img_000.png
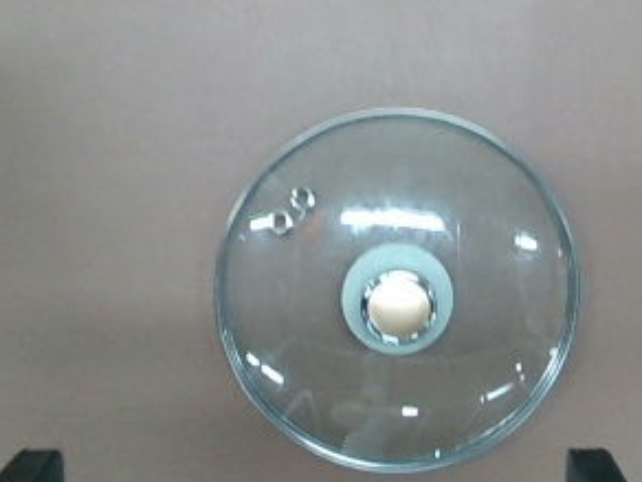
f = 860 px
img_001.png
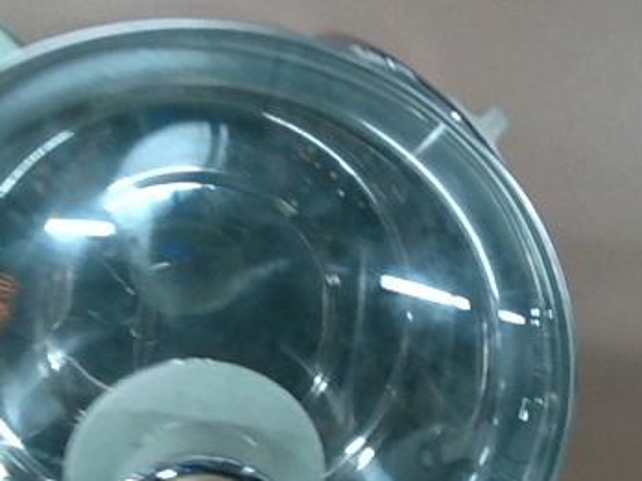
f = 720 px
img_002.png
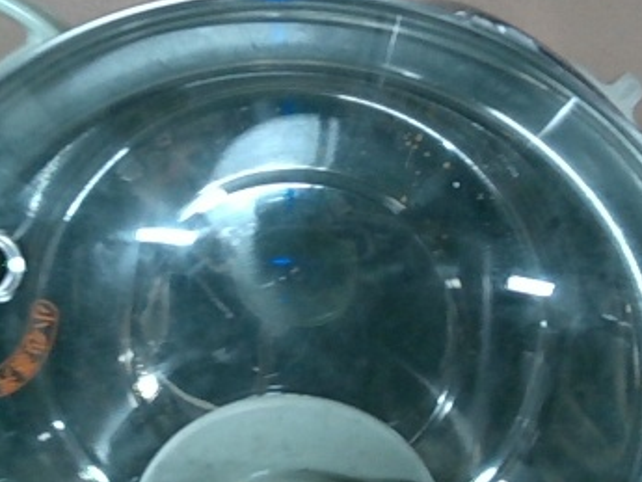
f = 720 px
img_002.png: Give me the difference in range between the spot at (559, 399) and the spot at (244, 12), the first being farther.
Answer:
About 5.2 cm
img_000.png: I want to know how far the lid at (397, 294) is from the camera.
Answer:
About 56.1 cm
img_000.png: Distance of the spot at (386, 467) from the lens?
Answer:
About 58.3 cm
